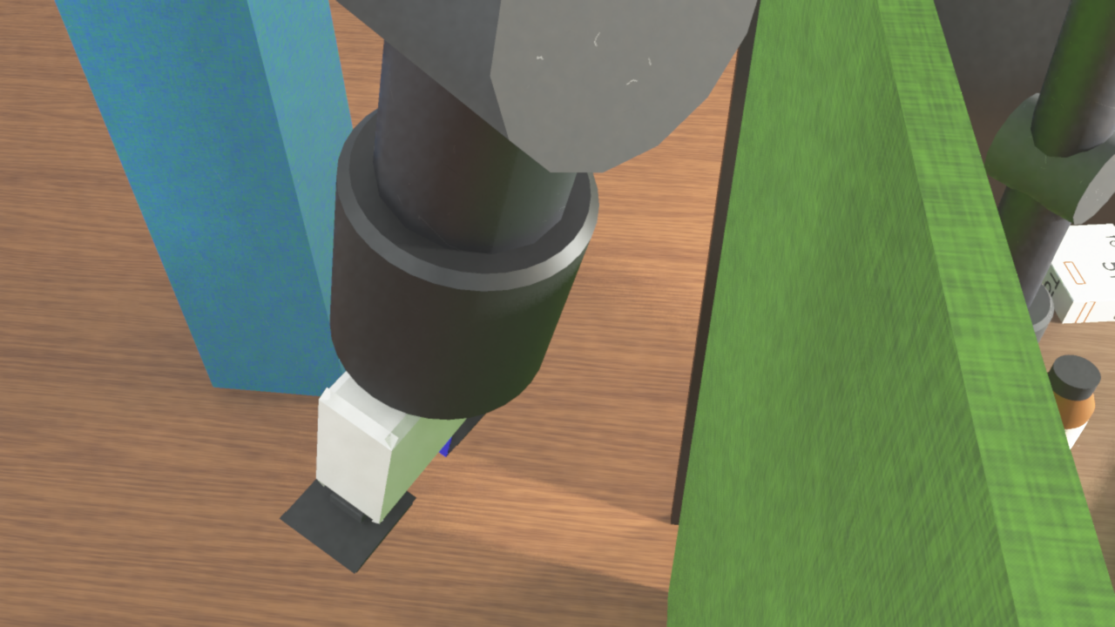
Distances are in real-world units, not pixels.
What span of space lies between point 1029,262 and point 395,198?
62.8 cm

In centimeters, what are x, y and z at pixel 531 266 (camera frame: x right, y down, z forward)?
(-0.6, -1.2, 24.0)

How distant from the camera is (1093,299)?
0.791 metres

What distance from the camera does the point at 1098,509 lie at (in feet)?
2.251

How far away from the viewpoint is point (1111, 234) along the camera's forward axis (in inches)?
33.25

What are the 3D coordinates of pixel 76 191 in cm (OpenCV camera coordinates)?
(-104.6, -26.6, 212.6)

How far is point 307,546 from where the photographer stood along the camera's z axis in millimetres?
1520

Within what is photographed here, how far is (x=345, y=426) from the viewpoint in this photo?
0.964 feet

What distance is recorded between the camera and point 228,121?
1.304 metres

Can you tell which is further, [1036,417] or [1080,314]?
[1080,314]

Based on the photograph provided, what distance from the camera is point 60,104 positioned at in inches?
92.61

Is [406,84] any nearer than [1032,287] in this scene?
Yes

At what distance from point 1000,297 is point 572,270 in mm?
109

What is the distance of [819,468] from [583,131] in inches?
9.87

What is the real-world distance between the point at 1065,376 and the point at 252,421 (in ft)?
4.457

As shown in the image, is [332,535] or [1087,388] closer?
[332,535]

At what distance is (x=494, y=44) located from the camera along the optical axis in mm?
159
